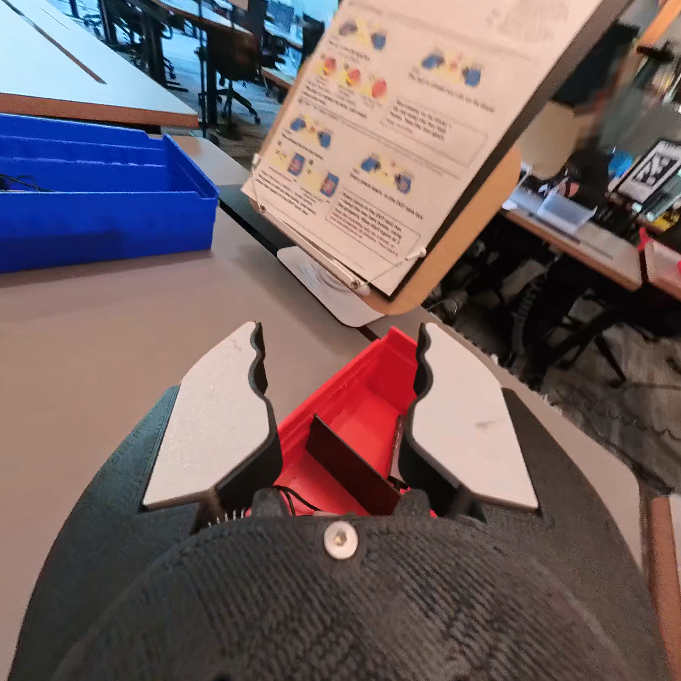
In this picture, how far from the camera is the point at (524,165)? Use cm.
I'd say 126.7 cm.

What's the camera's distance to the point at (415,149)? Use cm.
It's roughly 34.4 cm from the lens.

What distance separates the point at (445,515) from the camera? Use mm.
That's 69 mm.

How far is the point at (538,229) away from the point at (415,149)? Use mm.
Best guess: 1213 mm.

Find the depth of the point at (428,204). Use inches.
Roughly 13.5 in.

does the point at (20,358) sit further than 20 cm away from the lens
yes

